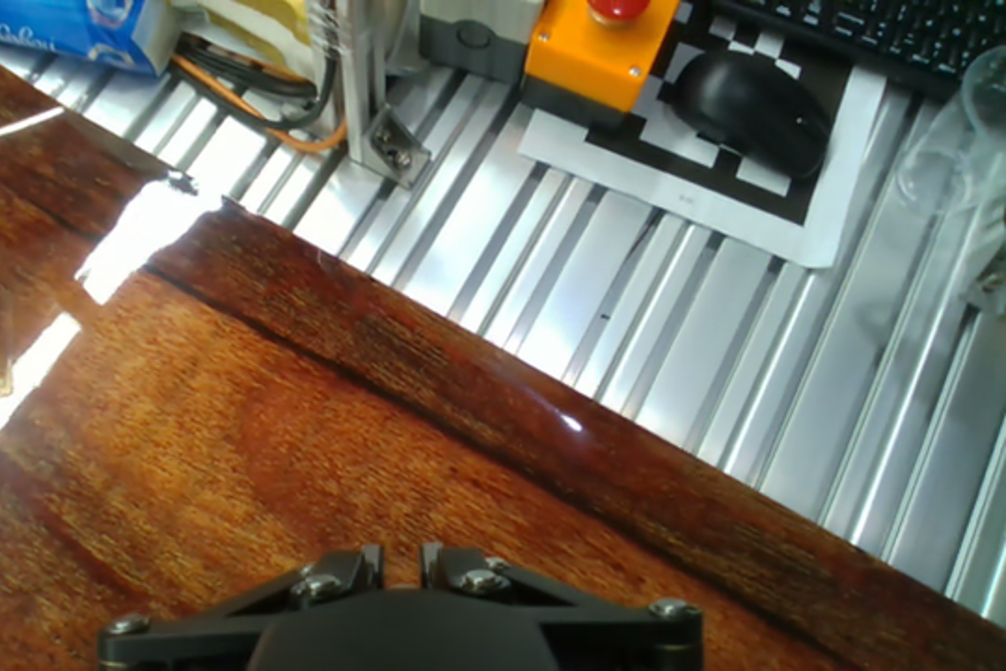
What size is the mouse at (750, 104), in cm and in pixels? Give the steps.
Physical span ≈ 10.3 cm
Edges: (682, 72), (828, 141)
Apparent span = √((828 - 682)² + (141 - 72)²) = 161 px
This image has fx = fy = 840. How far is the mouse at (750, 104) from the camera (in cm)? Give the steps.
Depth = focal length · physical span / apparent span = 840 · 10.3 / 161 = 53.7 cm
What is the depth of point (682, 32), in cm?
58.7
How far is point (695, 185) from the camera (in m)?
0.549
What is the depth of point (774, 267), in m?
0.535
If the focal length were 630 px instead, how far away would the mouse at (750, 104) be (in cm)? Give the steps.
Depth = focal length · physical span / apparent span = 630 · 10.3 / 161 = 40.3 cm
